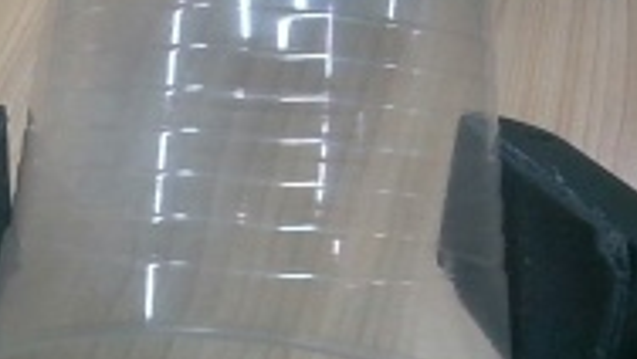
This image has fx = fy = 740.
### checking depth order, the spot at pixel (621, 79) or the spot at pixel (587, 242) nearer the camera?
The spot at pixel (587, 242).

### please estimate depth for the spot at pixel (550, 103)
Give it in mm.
238 mm.

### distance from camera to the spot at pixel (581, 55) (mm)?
247 mm.

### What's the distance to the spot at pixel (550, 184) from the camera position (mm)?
87 mm.

